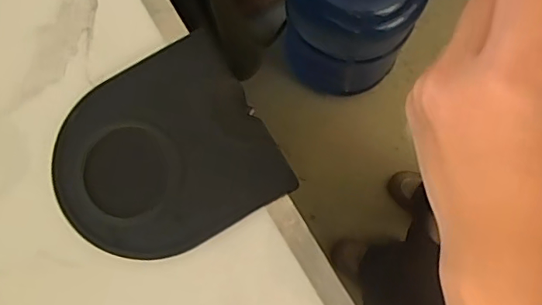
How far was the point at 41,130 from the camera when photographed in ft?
1.193

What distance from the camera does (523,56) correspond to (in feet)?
0.488

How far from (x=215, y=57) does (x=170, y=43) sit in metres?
0.032

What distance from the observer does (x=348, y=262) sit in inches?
41.97

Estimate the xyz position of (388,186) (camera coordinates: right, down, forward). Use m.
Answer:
(0.256, 0.075, 1.143)

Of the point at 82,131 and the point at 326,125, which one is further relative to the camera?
the point at 326,125

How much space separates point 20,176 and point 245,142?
15.0cm

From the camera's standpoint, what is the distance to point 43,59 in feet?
1.231

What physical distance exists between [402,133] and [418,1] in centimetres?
33.1

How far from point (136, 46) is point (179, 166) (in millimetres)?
91

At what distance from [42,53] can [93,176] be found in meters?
0.096

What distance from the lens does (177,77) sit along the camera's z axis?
1.189 feet

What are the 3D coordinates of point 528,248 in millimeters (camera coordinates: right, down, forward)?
(91, 34, 182)

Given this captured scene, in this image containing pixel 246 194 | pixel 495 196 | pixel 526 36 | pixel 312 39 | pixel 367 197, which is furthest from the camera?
pixel 367 197

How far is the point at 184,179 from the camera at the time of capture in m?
0.351

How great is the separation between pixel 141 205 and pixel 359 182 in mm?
845

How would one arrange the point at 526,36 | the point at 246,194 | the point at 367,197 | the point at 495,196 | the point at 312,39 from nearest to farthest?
the point at 526,36
the point at 495,196
the point at 246,194
the point at 312,39
the point at 367,197

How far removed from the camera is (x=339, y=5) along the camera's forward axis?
871 millimetres

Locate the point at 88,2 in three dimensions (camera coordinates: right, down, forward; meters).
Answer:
(-0.128, -0.105, 0.383)

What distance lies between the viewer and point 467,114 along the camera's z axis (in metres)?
0.163

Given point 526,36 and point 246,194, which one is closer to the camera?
point 526,36

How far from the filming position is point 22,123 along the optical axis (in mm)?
367

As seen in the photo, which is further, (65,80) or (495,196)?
(65,80)
